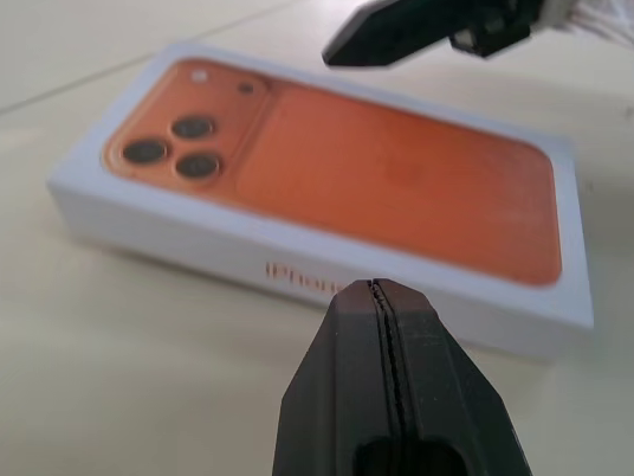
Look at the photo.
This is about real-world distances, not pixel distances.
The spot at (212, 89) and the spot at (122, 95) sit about 3.5 cm from each other.
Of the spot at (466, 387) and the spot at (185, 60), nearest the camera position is the spot at (466, 387).
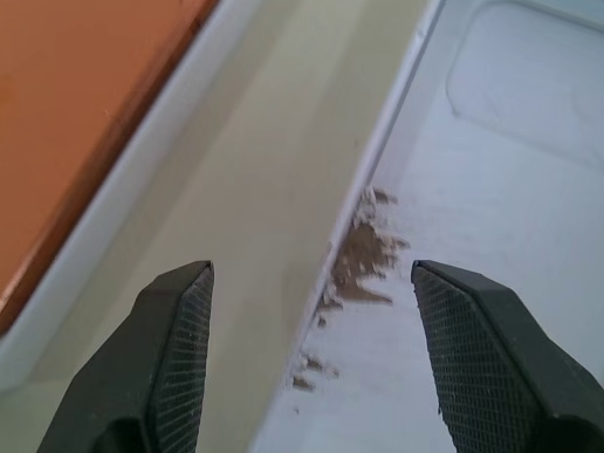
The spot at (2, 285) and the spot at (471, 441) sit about 11.1 cm from each other.
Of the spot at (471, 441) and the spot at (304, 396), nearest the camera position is the spot at (471, 441).
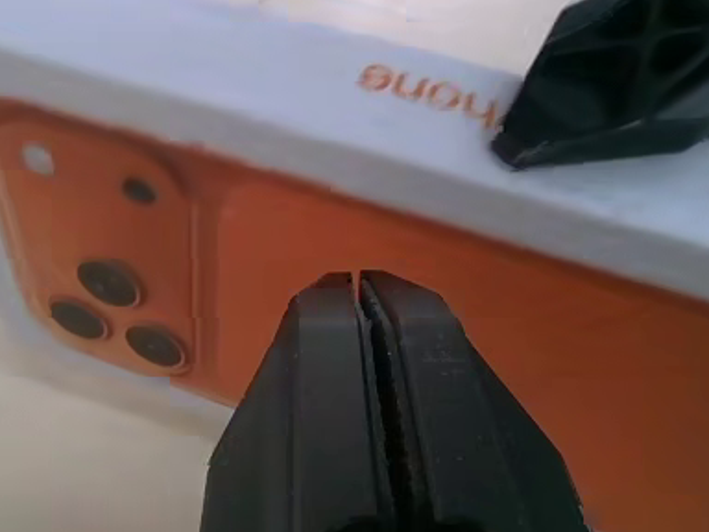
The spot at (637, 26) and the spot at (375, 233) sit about 5.3 cm from each other.
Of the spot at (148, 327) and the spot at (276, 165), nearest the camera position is the spot at (276, 165).
